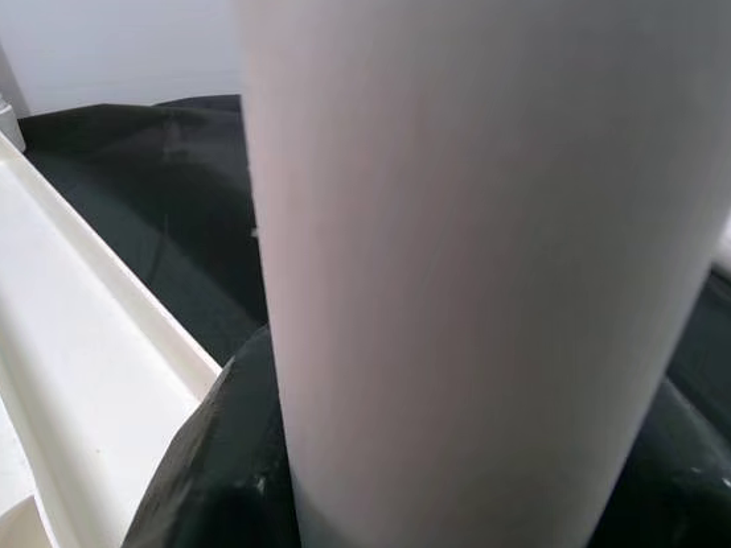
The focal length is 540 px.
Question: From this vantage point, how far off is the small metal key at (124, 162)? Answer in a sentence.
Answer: I can't see the small metal key here.

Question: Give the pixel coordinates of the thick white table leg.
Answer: (477, 263)

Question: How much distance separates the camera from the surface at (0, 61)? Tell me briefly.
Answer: Looks like 41.3 centimetres.

